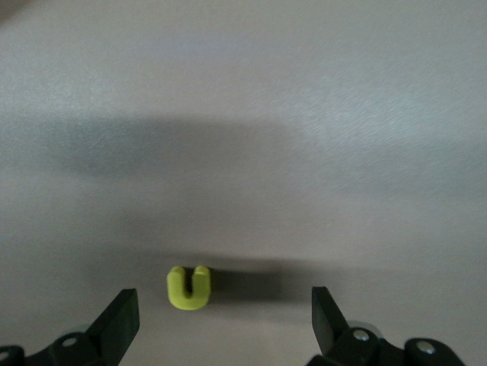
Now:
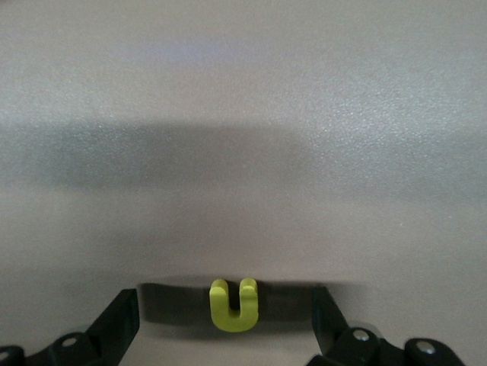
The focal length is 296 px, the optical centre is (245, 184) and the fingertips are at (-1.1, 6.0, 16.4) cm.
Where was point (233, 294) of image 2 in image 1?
[189, 279]
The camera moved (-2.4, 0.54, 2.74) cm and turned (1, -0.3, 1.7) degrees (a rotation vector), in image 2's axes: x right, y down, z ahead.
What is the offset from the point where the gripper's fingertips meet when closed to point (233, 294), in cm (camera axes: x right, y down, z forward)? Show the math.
In image 1: (189, 279)
Lens distortion: small
Corrected for the turn = (189, 279) rotated by (-1, 0.3, -1.7) degrees = (193, 286)
Parallax in x = 193 - 233 = -40 px
Pixels from centre = 193 - 245 = -52 px
Depth = (focal length * move right - pixels from centre * move ahead) / parallax = (296 * (-2.4) - (-52) * 2.74) / (-40) = (-710.4 - (-142.48)) / (-40) = -567.92 / (-40) = 14.2 cm
Right of the camera = (x - centre x) * depth / focal length = (233 - 245) * 14.2 / 296 = -0.6 cm
Down from the camera = (y - centre y) * depth / focal length = (294 - 184) * 14.2 / 296 = 5.3 cm
Offset = (right, down, depth) - fingertips = (-0.6, 5.3, 14.2) - (-1.1, 6.0, 16.4) = (0.5, -0.7, -2.2) cm
Would closing now pinch that exact spot? yes
